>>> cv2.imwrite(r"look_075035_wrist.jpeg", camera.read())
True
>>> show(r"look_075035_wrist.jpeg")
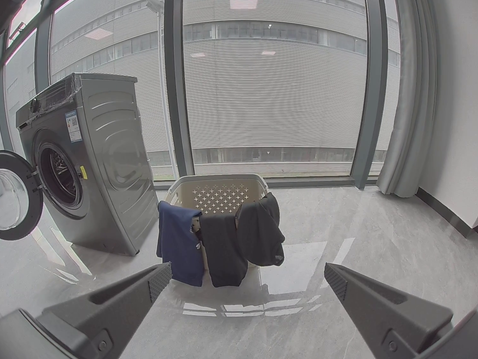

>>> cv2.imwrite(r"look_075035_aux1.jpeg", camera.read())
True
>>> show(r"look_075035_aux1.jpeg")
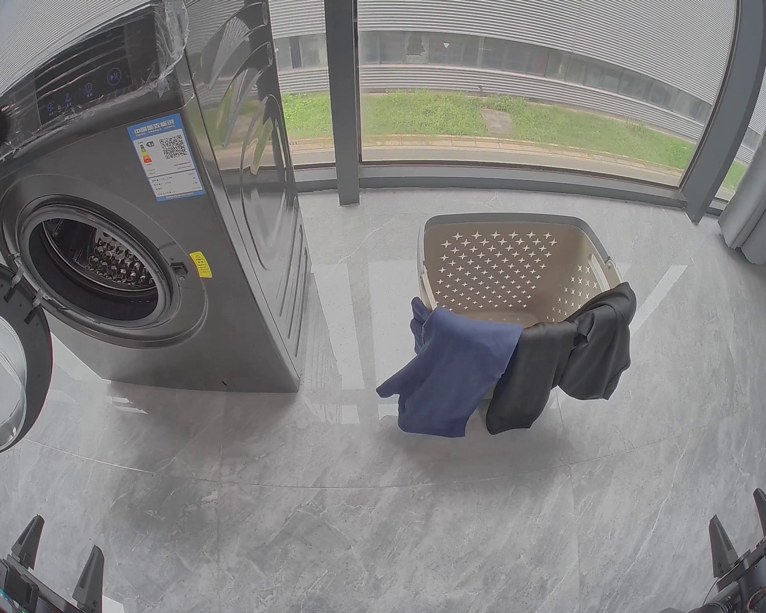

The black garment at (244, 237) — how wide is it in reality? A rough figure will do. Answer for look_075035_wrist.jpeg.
Around 14 cm

